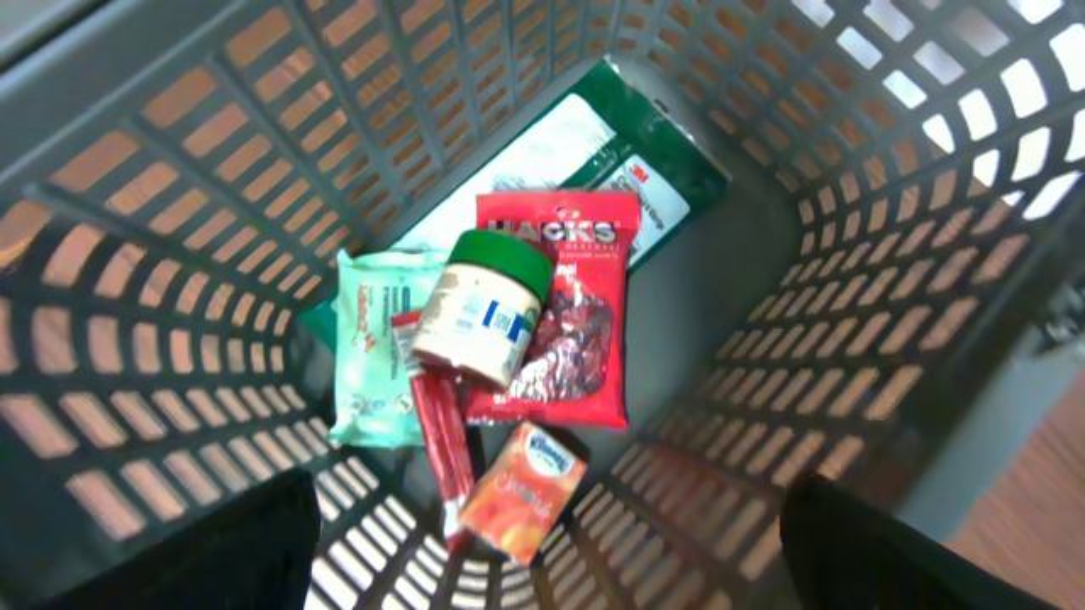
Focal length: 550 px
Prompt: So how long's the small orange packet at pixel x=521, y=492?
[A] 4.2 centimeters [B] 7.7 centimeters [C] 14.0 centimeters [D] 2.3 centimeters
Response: [B] 7.7 centimeters

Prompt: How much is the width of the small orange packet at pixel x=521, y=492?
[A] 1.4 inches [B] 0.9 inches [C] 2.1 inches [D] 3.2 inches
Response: [C] 2.1 inches

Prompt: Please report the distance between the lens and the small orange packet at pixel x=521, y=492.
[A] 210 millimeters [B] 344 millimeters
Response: [B] 344 millimeters

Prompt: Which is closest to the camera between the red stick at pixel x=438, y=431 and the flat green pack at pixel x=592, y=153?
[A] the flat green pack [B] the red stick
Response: [B] the red stick

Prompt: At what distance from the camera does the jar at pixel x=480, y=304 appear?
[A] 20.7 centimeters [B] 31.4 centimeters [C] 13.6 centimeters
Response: [B] 31.4 centimeters

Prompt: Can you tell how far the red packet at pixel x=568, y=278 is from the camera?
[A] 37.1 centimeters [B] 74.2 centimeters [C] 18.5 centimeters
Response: [A] 37.1 centimeters

